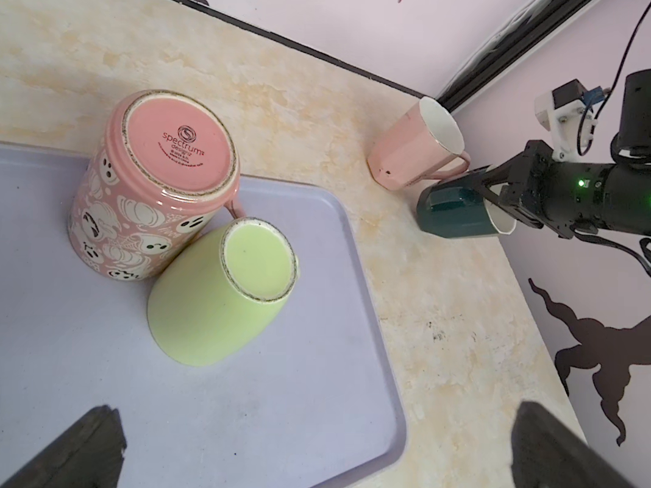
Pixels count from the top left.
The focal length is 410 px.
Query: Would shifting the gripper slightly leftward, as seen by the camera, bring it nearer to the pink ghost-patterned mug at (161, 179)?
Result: yes
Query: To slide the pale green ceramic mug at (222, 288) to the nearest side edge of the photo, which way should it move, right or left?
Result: left
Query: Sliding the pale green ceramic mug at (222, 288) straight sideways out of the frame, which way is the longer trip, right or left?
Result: right
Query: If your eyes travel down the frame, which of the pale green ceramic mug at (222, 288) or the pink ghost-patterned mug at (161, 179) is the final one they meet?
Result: the pale green ceramic mug
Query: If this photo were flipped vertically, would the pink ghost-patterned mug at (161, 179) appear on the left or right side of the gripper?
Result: left
